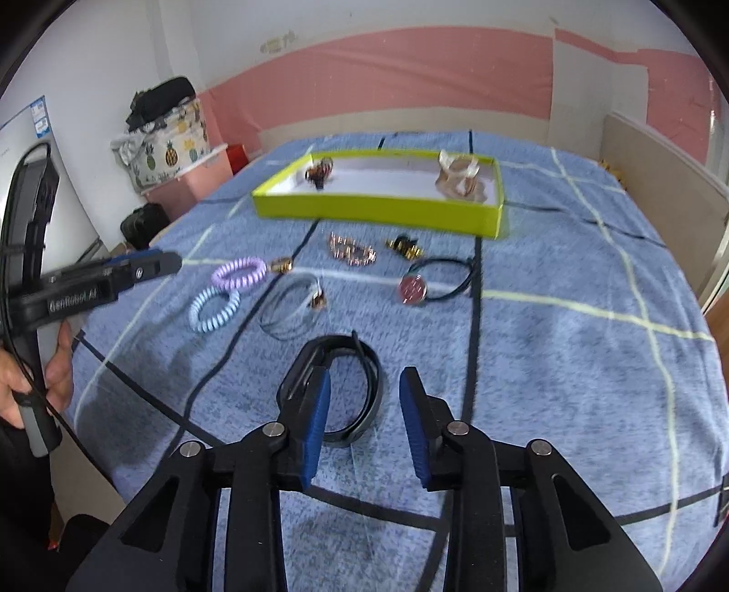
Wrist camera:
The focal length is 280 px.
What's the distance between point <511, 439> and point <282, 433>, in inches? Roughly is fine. Estimated: 5 inches.
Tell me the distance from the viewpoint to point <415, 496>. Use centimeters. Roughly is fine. Close to 11 centimeters.
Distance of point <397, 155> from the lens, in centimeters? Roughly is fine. Maybe 35 centimeters.
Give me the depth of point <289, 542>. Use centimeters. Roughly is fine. Around 9 centimeters.
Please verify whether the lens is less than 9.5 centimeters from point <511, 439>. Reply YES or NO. NO
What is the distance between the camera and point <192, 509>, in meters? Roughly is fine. Approximately 0.04 meters.
